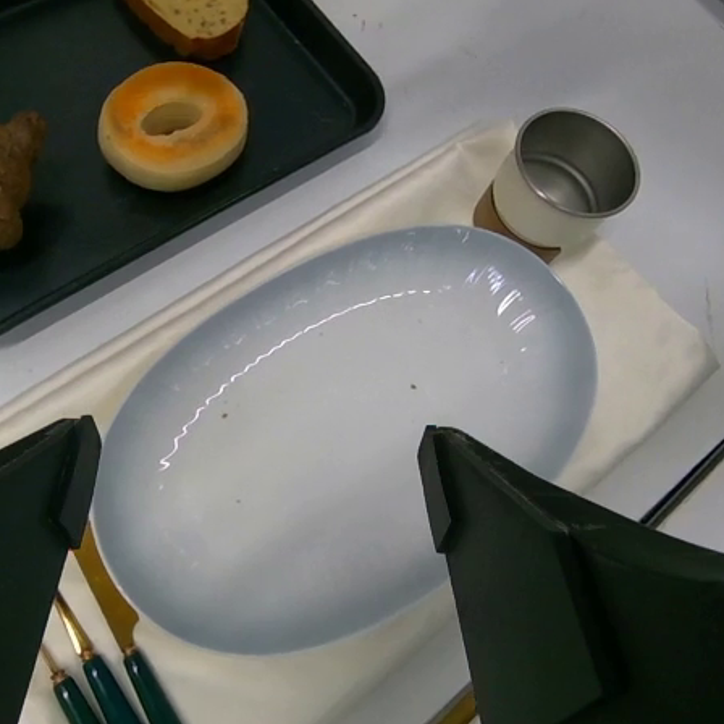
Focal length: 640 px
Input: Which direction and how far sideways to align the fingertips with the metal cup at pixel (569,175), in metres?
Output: Right: 0.194m
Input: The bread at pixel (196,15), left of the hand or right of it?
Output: Left
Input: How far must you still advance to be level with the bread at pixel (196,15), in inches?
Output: 15.3in
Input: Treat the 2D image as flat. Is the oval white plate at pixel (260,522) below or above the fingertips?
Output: Below
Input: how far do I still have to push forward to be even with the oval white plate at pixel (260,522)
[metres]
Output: 0.076m
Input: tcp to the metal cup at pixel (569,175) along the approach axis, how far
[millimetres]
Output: 282mm
